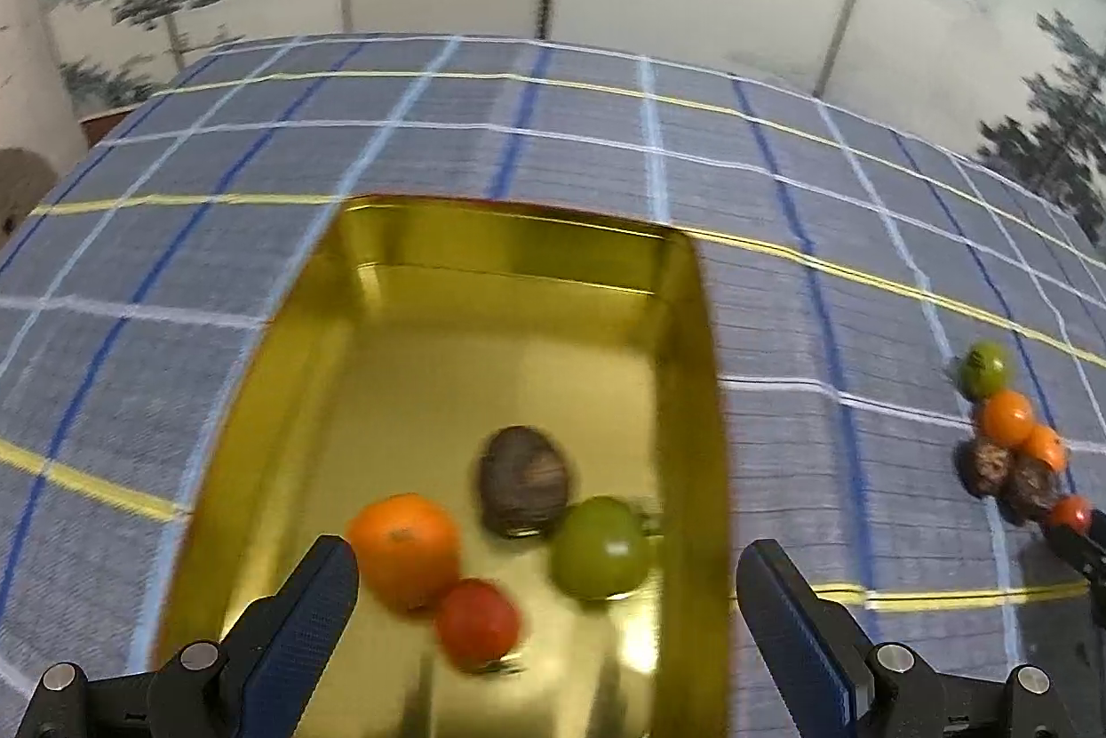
Prompt: In the real world, how wide is the green tomato located at 600,547, in mm? Tell me briefly.
Response: 36 mm

Prompt: In the real world, how wide is the brown passion fruit located at 524,477, in mm? Tell me briefly.
Response: 37 mm

Prompt: Depth comparison between the brown passion fruit located at 524,477 and the red tomato located at 478,620: which is farther? Answer in a sentence.
Response: I think the brown passion fruit.

Prompt: I'm trying to figure out if the green tomato located at 600,547 or the gold tin tray located at 707,413 is closer to the camera. Which? Answer in a sentence.
Response: The green tomato is nearer the lens.

